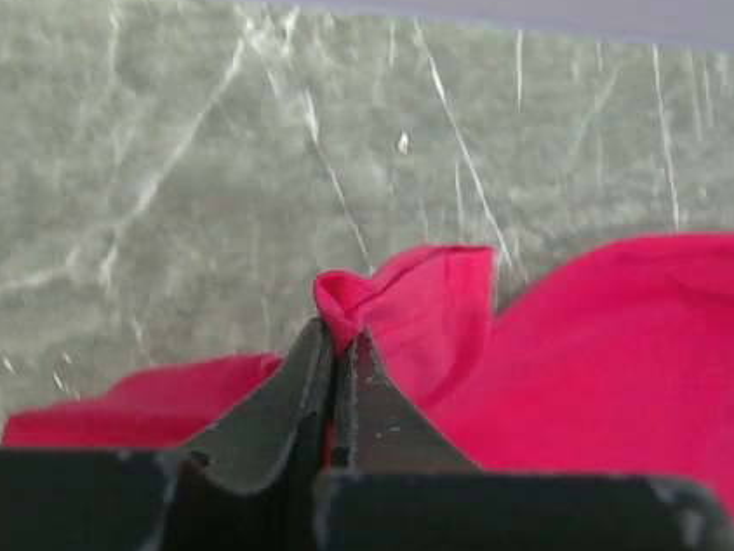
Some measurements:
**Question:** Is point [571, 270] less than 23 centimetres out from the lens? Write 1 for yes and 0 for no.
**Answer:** 0

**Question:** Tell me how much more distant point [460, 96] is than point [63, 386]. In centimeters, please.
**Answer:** 15.1

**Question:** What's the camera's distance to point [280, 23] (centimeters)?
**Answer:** 39.9

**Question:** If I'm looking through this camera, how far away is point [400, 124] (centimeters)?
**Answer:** 42.0

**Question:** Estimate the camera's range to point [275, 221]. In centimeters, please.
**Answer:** 36.5

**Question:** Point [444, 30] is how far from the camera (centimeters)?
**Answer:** 45.9

